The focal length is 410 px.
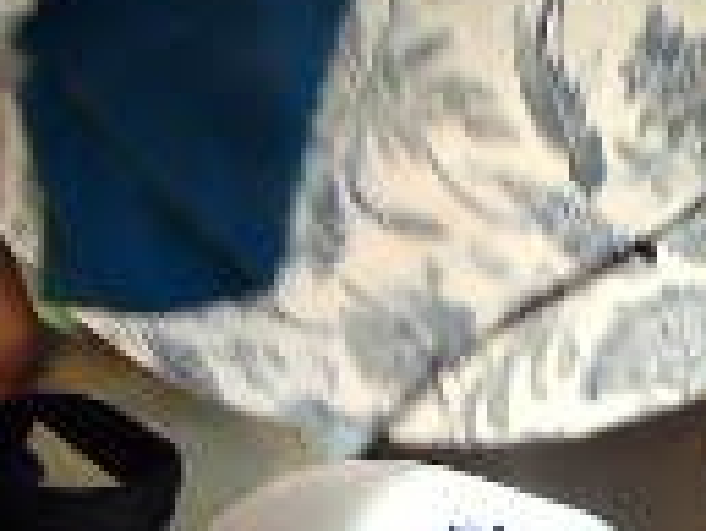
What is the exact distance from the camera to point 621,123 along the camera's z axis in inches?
7.65

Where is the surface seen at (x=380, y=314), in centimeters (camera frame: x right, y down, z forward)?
(1.6, 3.0, 25.5)

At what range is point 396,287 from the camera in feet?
0.815

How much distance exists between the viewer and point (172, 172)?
0.761 ft

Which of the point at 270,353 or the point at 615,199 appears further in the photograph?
the point at 270,353

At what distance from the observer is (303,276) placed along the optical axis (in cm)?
25.9

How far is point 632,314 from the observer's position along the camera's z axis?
0.217m

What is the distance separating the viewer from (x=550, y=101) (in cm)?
20.2

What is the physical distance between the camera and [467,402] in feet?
0.850

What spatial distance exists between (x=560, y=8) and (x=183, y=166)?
0.704ft

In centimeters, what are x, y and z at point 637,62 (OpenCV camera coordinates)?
(14.2, -12.0, 18.4)

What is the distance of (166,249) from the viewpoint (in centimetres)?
25.4

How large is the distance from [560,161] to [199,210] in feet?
0.657

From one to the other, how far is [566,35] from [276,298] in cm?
22.5

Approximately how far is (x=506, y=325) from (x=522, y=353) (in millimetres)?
23

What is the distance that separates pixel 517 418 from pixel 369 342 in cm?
11.6

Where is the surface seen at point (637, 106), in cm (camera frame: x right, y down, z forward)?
(14.6, -9.6, 19.0)

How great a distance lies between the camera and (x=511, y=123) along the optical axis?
21.0 centimetres

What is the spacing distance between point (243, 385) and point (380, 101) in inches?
8.18

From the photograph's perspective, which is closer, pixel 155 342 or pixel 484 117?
pixel 484 117

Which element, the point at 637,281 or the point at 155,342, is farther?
the point at 155,342
